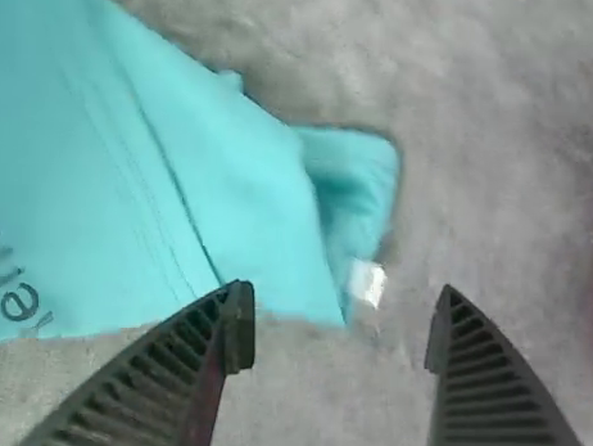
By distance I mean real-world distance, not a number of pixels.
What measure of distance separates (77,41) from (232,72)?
0.061m

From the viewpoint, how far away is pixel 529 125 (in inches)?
9.66

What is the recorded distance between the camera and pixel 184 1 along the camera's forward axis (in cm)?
22.7

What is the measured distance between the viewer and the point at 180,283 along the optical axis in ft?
0.730

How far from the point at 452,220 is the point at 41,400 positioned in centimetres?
19.4

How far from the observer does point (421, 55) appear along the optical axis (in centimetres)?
23.7

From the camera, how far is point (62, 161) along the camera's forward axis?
0.677 ft

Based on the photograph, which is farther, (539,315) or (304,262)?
(539,315)

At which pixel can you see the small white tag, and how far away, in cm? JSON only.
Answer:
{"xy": [365, 280], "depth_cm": 25.3}

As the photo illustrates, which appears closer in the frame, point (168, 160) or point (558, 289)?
point (168, 160)

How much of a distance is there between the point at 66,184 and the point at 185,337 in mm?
120

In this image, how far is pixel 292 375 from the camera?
0.850ft

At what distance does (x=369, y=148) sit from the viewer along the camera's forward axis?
0.238 meters

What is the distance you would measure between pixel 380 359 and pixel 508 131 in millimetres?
114

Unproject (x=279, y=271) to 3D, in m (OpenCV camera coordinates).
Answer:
(-0.007, 0.019, 0.231)

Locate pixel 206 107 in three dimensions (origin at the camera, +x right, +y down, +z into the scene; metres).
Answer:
(-0.032, -0.041, 0.203)

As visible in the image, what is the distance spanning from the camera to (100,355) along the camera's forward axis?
0.252 meters

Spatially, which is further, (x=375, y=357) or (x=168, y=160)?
(x=375, y=357)
